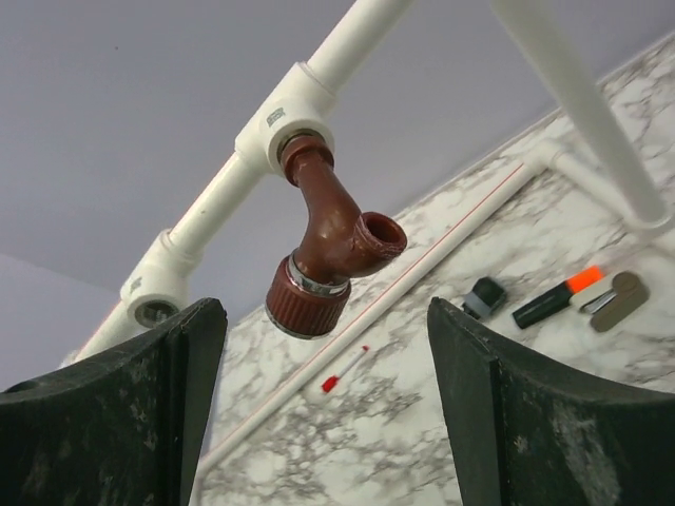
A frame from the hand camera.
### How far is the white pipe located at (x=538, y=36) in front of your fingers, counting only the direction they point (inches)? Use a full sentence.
The approach-axis offset between the TCP and the white pipe located at (x=538, y=36) is 7.0 inches.

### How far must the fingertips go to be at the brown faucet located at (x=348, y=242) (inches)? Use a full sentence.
Measured from the fingertips, the brown faucet located at (x=348, y=242) is 1.0 inches away.

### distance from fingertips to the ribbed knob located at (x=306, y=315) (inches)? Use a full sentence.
The distance from the fingertips to the ribbed knob located at (x=306, y=315) is 1.4 inches.

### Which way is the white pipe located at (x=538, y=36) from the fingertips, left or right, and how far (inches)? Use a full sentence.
The side offset from the fingertips to the white pipe located at (x=538, y=36) works out to 5.0 inches right.

